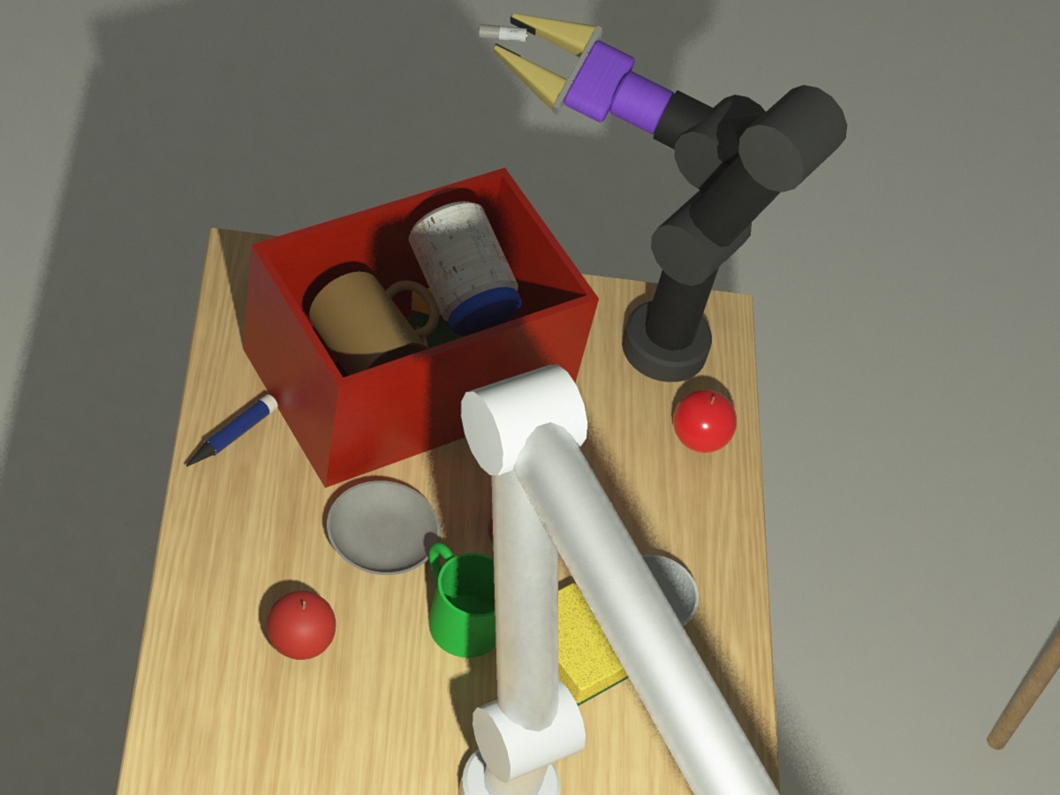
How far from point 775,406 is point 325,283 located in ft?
4.36

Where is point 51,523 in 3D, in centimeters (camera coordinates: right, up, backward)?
(-69.9, -18.4, -302.5)

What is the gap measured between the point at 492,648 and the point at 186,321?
4.559ft

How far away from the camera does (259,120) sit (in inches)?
141.47

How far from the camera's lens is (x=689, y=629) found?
6.916 feet

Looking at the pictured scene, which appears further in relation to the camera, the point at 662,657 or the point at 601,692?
the point at 601,692

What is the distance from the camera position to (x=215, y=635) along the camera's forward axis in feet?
6.62

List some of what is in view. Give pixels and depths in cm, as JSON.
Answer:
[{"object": "battery", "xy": [503, 33], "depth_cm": 218.8}]

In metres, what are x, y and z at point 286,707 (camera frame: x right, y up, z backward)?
(-0.233, -0.297, -1.981)

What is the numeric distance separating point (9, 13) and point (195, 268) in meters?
0.67

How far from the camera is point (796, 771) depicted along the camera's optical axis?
2966 millimetres

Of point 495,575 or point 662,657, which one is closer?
point 662,657

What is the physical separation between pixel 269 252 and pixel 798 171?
0.54 meters

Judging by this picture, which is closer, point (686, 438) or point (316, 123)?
point (686, 438)

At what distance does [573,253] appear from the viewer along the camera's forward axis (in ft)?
11.54

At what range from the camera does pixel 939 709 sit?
3.07 meters

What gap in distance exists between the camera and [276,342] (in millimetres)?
2135

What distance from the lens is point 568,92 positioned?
85.44 inches
